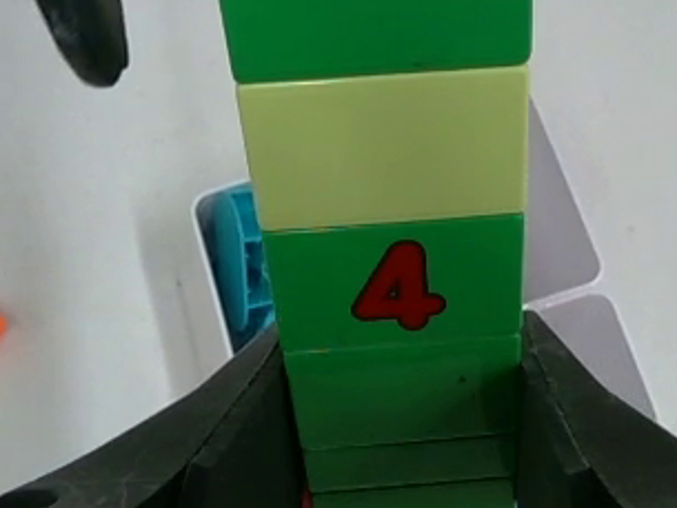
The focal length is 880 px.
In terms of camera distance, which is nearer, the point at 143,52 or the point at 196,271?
the point at 196,271

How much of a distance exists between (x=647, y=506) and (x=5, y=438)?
1.247 ft

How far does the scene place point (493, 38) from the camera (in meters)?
0.09

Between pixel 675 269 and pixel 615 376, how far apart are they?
0.21 m

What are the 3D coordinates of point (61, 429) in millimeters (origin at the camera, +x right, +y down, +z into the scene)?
(-122, 78, 411)

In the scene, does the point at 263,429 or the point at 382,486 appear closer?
the point at 263,429

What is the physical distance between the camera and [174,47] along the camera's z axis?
505 mm

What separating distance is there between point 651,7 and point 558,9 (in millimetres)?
84

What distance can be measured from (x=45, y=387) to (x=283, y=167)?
345 mm

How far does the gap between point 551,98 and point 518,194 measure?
486mm

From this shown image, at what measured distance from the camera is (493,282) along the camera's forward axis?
11.2 cm

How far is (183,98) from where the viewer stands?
0.49 m

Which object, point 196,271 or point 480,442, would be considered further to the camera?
point 196,271

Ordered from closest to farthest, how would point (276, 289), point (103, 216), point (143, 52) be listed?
point (276, 289) < point (103, 216) < point (143, 52)

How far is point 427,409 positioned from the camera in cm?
12.3

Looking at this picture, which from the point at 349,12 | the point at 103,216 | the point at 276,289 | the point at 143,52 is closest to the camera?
the point at 349,12

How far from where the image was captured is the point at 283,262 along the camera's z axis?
0.11 meters

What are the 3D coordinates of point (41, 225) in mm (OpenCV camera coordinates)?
(-143, -14, 445)

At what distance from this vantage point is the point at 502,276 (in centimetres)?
11.2

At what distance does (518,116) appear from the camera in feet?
0.32

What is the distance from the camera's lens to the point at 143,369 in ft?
1.41

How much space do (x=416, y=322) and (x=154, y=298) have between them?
1.130 feet

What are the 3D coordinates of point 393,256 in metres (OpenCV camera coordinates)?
(0.007, 0.000, 0.110)
